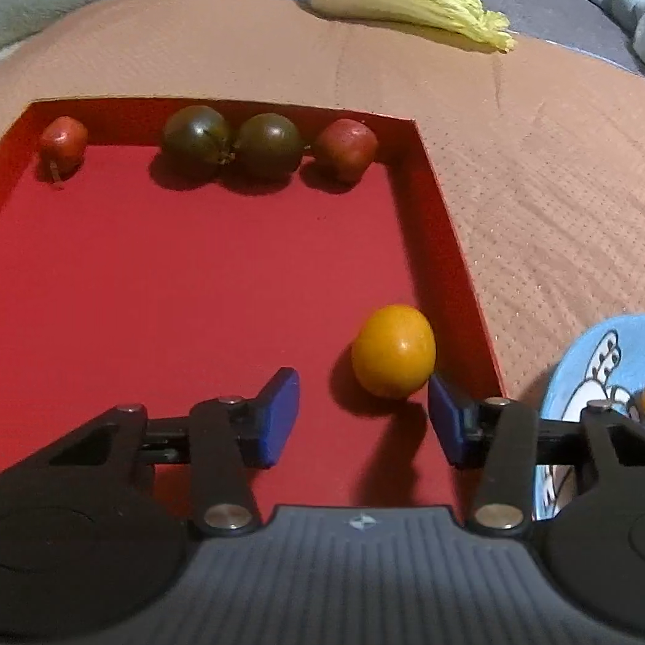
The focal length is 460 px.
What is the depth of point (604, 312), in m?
0.229
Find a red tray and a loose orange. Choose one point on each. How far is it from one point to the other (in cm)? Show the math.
Red tray: pixel (150, 281), depth ≈ 18.9 cm
Loose orange: pixel (394, 351), depth ≈ 15.5 cm
Offset across the image ≈ 10.8 cm
Depth offset = 18.9 - 15.5 = 3.4 cm
Straight-line distance = sqrt(offset across the image^2 + depth offset^2) = sqrt(10.8^2 + 3.4^2) = 11.3 cm
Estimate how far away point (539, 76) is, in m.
0.401
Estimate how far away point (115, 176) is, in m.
0.224
